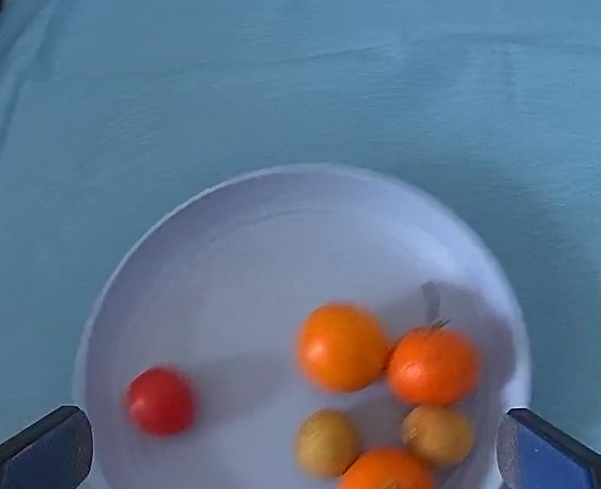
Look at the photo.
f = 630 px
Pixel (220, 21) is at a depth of 0.375 m.
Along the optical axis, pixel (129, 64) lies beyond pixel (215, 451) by 0.109 m.
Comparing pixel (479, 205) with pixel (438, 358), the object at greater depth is pixel (479, 205).
